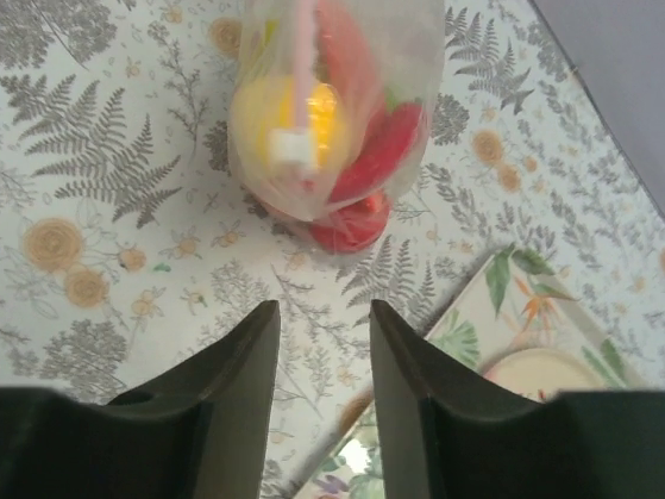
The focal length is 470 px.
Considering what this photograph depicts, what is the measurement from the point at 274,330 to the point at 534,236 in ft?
1.461

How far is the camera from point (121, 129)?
0.380 m

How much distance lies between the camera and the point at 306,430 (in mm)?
390

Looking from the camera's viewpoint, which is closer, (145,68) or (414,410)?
(414,410)

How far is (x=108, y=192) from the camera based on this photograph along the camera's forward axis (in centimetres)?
36.9

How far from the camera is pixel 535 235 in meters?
0.513

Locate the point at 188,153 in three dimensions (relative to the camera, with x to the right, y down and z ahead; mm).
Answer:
(-123, -82, 396)

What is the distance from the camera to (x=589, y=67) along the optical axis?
58.8 cm

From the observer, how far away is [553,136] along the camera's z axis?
0.548 metres

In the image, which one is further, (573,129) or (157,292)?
(573,129)

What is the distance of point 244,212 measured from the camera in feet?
1.326

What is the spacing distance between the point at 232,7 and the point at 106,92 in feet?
0.472

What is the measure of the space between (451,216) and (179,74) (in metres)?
0.291

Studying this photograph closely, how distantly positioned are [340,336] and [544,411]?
382mm

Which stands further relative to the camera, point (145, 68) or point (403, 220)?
point (403, 220)

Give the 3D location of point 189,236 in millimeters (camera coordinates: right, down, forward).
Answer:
(-118, -11, 385)

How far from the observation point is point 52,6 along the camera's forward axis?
1.240 feet
